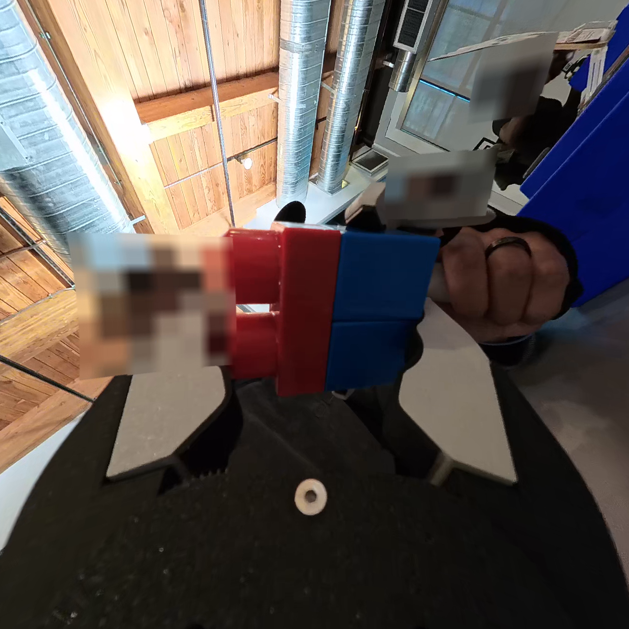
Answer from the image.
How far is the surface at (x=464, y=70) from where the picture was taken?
around 3897 millimetres
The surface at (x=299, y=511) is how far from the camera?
around 48 millimetres
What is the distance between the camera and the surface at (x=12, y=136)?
around 1146 millimetres
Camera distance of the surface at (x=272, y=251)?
around 85 millimetres
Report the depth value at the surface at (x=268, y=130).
around 3356 millimetres
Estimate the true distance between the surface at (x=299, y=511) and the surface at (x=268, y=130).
around 4111 millimetres
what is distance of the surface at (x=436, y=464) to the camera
around 62 millimetres
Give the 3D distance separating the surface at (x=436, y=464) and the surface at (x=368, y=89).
around 4771 millimetres
